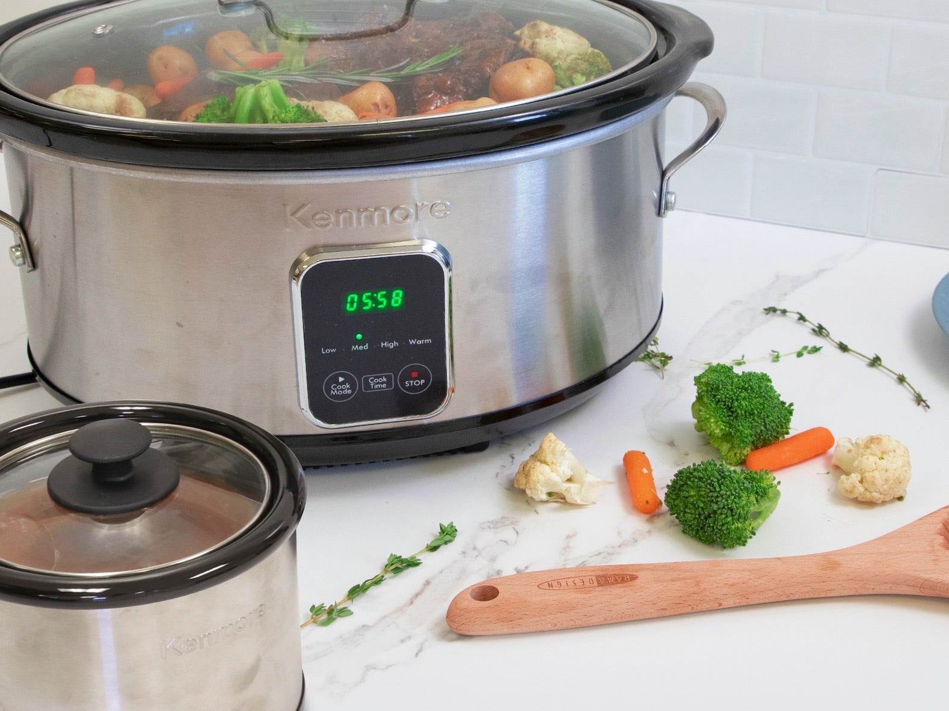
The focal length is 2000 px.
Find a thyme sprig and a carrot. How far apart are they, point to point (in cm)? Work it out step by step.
Thyme sprig: at (853, 351), depth ≈ 114.9 cm
Carrot: at (791, 449), depth ≈ 102.5 cm
Difference across the image ≈ 7.4 cm
Depth difference = 114.9 − 102.5 = 12.4 cm
Distance = √(difference across the image² + depth difference²) = √(7.4² + 12.4²) = 14.4 cm
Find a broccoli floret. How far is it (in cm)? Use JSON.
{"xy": [720, 501], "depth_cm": 94.4}
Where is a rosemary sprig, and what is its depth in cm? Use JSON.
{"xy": [337, 77], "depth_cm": 99.8}
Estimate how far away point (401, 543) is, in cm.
97.0
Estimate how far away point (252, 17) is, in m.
1.086
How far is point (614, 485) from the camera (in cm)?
101.7
